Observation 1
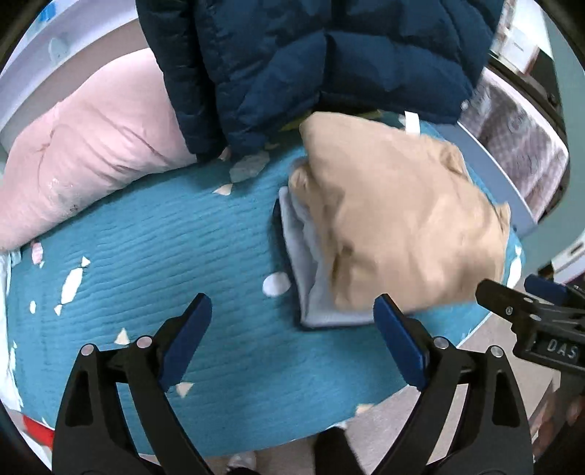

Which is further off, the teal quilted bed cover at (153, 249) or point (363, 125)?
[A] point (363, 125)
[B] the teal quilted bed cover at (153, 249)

B

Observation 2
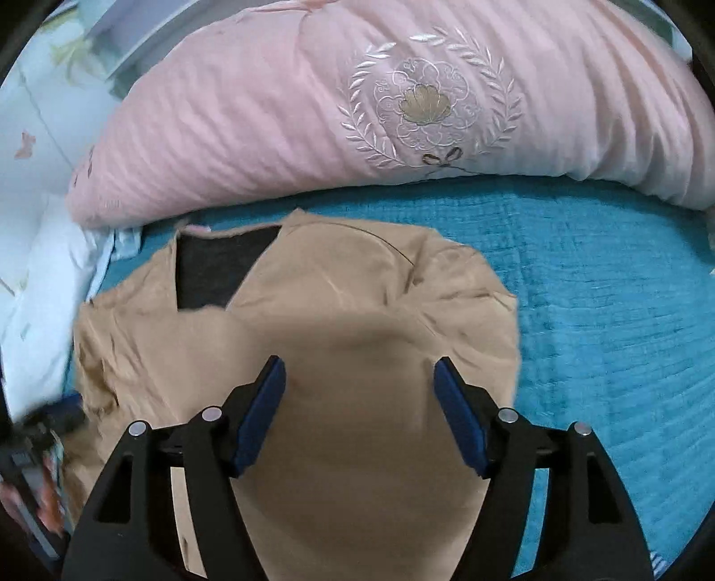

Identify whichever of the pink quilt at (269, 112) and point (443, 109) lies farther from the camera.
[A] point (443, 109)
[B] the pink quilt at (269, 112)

B

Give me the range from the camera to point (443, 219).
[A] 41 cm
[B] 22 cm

B

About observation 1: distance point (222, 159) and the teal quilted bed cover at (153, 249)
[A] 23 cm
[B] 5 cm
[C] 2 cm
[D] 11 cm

A

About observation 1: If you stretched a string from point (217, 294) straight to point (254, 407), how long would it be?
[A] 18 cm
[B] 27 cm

A

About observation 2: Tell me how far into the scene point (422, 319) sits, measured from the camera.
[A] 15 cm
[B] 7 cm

A

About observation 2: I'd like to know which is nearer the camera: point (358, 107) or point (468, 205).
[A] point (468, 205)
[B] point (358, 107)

B

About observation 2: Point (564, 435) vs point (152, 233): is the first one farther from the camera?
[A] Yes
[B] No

B

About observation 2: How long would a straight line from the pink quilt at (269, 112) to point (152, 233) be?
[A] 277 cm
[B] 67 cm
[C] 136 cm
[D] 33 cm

D

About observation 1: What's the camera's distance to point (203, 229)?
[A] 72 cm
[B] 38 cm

B

